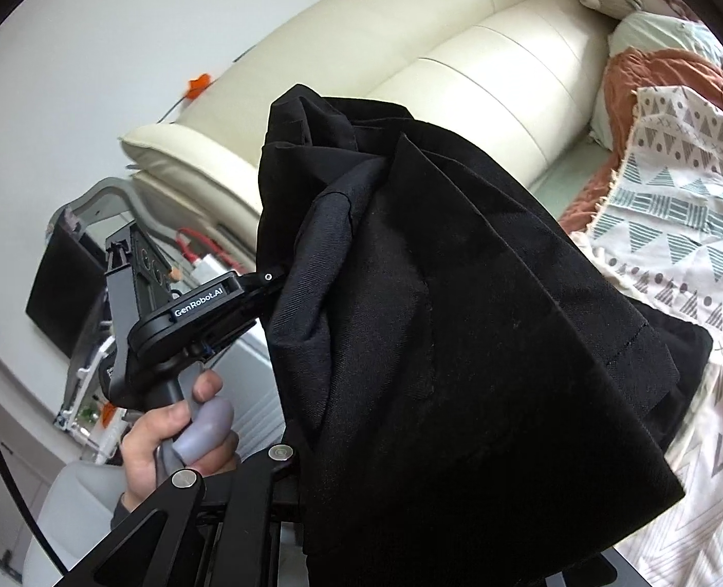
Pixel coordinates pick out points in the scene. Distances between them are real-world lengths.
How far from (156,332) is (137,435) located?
0.071 m

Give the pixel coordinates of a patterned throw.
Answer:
(697, 244)

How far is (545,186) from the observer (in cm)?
61.1

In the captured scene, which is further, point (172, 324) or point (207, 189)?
point (207, 189)

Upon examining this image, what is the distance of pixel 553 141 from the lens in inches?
22.29

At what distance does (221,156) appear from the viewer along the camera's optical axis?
0.466 metres

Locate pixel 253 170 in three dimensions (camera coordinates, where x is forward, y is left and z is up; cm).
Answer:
(49.8, 18.5, 21.4)

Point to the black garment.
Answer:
[449, 327]

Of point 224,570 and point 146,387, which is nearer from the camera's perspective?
point 224,570

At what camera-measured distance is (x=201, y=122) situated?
19.28 inches

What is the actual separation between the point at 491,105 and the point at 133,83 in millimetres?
811

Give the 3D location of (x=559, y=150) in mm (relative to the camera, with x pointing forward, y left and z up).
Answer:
(586, -467, 342)

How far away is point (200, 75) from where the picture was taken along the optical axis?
0.532 metres

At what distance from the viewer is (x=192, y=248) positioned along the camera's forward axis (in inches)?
20.06

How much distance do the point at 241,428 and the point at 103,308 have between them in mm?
442

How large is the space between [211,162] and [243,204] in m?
0.100

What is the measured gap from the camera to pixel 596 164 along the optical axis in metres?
0.531

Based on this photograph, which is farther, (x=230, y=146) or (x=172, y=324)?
(x=230, y=146)

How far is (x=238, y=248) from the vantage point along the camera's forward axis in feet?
1.650
